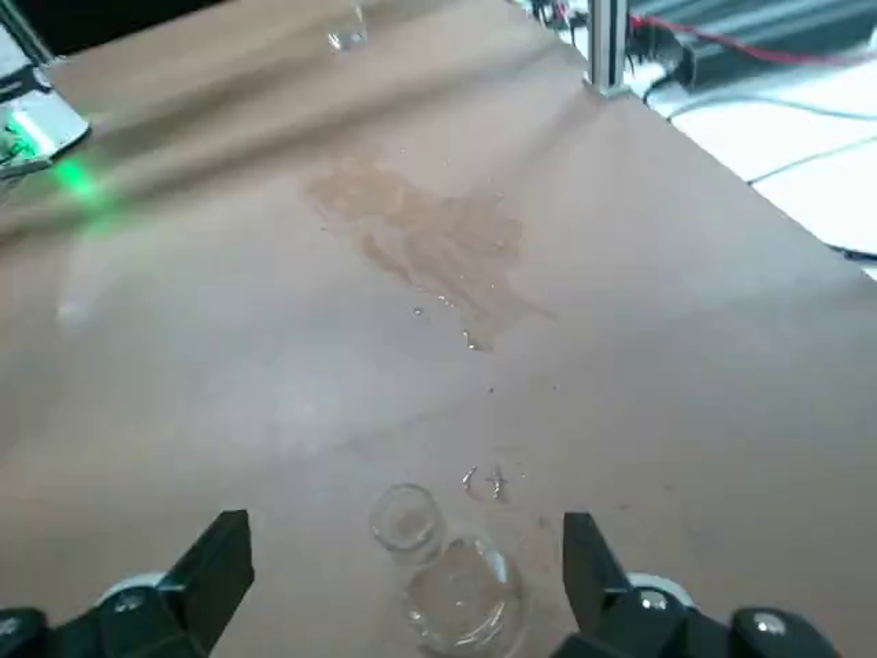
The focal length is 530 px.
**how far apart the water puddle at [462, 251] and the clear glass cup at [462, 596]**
37.3 cm

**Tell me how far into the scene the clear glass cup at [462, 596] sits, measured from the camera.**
38.0 cm

